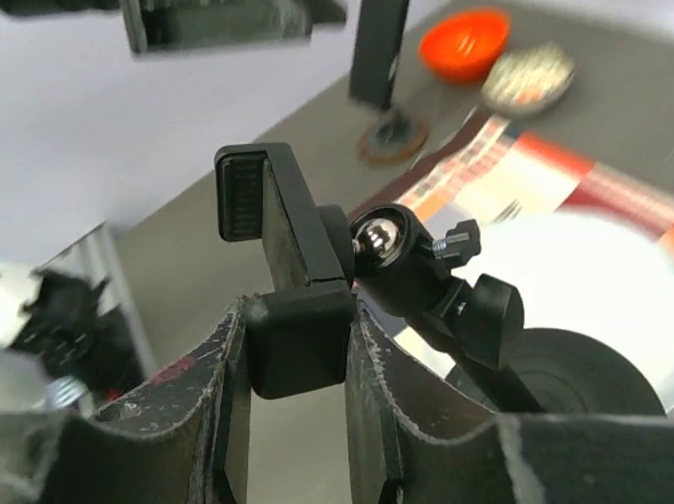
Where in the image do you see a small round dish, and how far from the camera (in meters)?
(529, 76), 0.612 meters

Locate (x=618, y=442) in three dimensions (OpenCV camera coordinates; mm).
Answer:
(18, 12, 34)

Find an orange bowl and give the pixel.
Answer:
(465, 43)

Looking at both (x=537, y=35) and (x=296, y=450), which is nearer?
(x=296, y=450)

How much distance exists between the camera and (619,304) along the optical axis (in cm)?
41.8

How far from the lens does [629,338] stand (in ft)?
1.305

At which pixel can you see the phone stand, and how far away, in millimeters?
[379,40], 582 millimeters

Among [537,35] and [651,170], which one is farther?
[537,35]

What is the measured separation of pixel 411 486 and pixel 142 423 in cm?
3.6

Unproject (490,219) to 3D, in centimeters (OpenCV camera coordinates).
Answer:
(15.6, -3.4, 53.9)

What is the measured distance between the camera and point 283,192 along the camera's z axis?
0.144 metres

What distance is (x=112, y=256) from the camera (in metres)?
0.754

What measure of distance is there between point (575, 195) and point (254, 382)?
48.3cm

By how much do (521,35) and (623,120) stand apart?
237 millimetres

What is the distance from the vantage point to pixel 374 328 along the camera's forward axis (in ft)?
0.391

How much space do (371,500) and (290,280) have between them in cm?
7.1

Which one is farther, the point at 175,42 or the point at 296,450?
the point at 296,450

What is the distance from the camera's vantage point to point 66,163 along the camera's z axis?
0.738 metres

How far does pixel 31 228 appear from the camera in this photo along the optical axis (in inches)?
30.11

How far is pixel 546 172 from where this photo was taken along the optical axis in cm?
54.5
